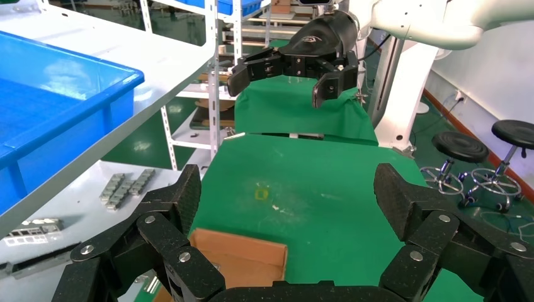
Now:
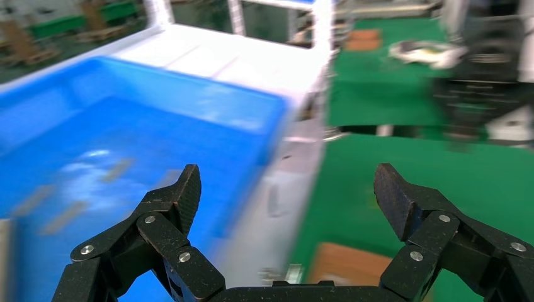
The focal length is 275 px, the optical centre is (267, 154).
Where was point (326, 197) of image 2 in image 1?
[214, 190]
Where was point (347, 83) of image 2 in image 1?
[257, 92]
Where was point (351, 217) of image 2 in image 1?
[235, 207]
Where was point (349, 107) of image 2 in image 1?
[259, 115]
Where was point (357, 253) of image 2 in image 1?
[230, 237]
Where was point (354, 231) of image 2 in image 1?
[235, 219]
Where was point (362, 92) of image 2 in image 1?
[271, 100]
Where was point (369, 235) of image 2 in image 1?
[250, 222]
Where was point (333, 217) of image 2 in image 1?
[217, 208]
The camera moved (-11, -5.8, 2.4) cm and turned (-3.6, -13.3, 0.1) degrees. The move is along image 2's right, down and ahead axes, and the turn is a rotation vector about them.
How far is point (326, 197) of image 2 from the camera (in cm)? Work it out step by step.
Same point in image 1: (214, 190)
Lens distortion: small
With the camera's turn undone = (214, 190) rotated by (3.6, 13.3, -0.1) degrees = (279, 172)
Shift in x = 279 - 326 = -47 px
Pixels from centre = 279 - 267 = 12 px
Depth = (focal length * move right - pixels from centre * move ahead) / shift = (275 * (-11) - 12 * 2.4) / (-47) = (-3025 - 28.8) / (-47) = -3053.8 / (-47) = 65.0 cm
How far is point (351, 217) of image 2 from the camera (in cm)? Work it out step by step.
Same point in image 1: (235, 207)
Lens distortion: small
With the camera's turn undone = (235, 207) rotated by (3.6, 13.3, -0.1) degrees = (299, 189)
Shift in x = 299 - 351 = -52 px
Pixels from centre = 299 - 267 = 32 px
Depth = (focal length * move right - pixels from centre * move ahead) / shift = (275 * (-11) - 32 * 2.4) / (-52) = (-3025 - 76.8) / (-52) = -3101.8 / (-52) = 59.7 cm
